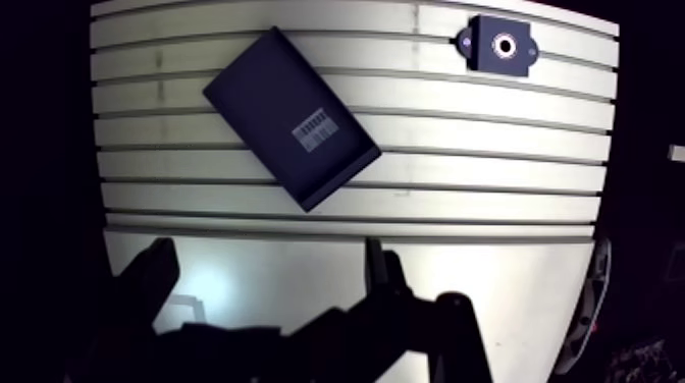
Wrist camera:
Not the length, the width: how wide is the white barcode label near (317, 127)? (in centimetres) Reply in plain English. Close to 4.8 centimeters.
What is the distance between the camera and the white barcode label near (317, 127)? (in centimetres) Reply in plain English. About 49.7 centimeters.
